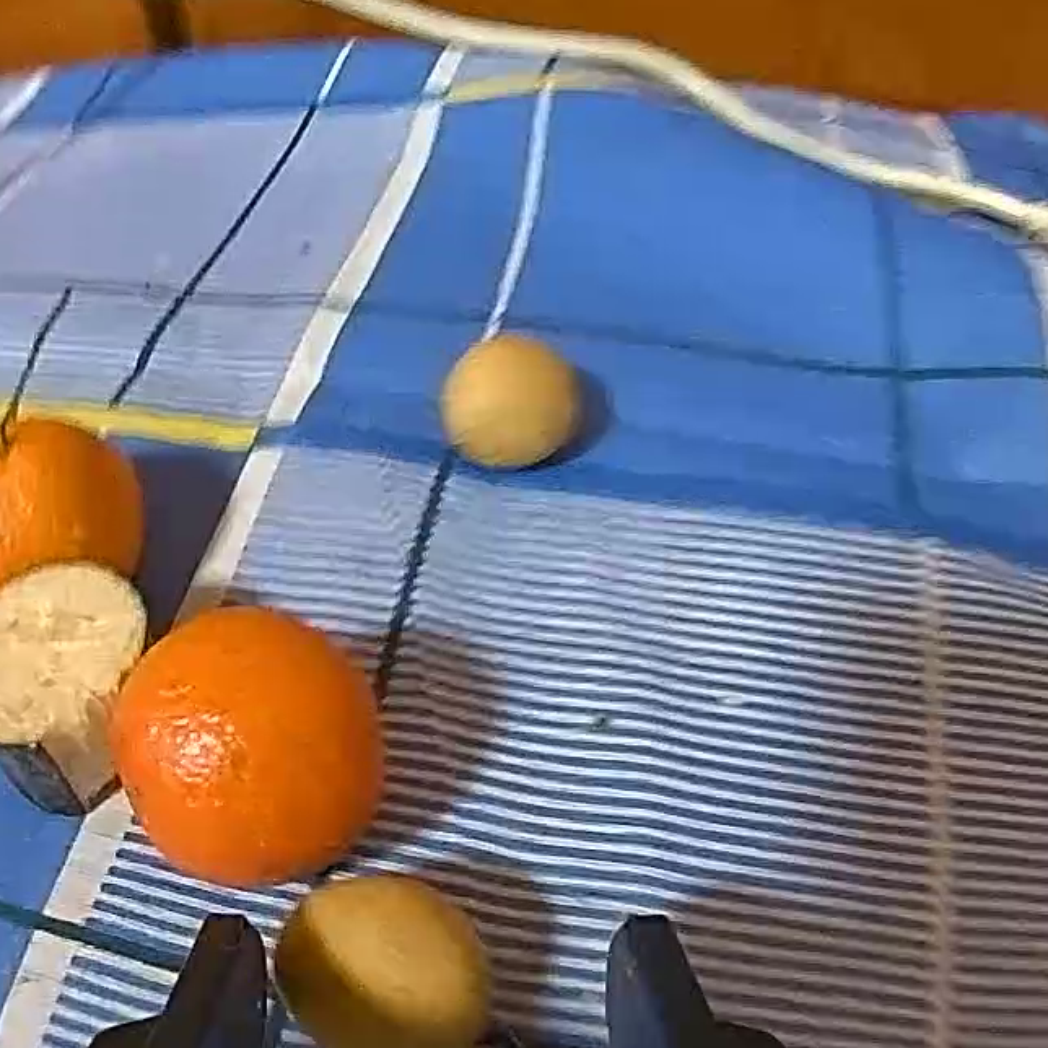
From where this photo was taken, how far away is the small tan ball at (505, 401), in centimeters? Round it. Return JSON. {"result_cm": 18}
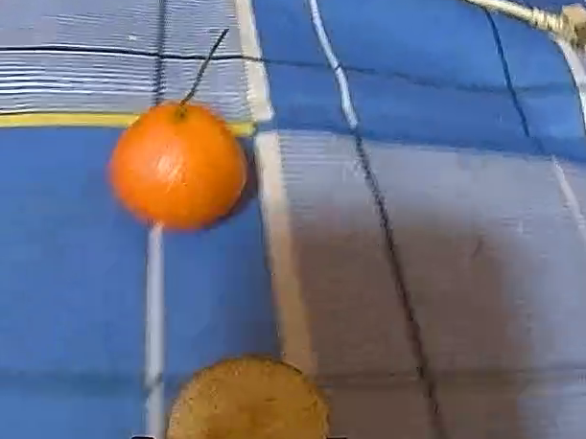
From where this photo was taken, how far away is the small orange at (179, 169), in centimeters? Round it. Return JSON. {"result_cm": 16}
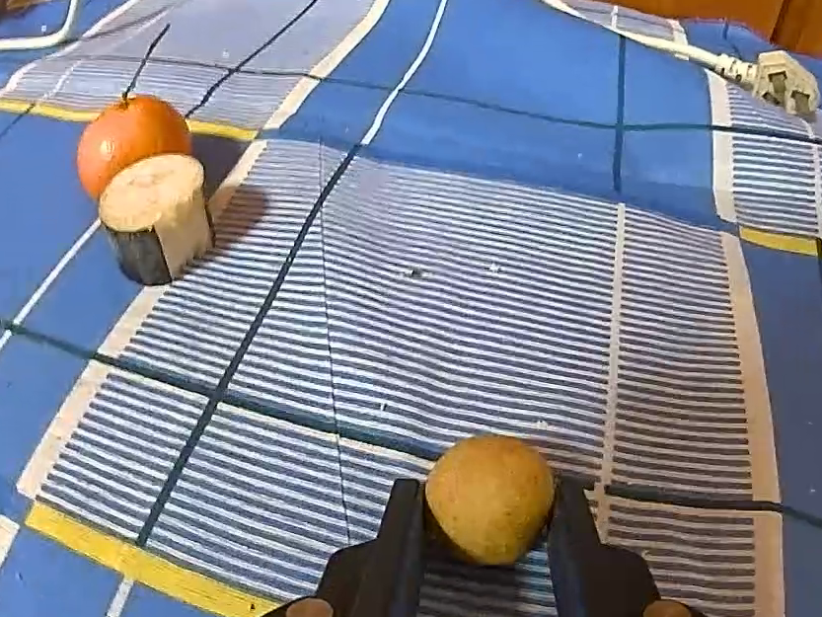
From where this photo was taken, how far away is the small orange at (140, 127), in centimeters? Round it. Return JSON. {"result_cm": 16}
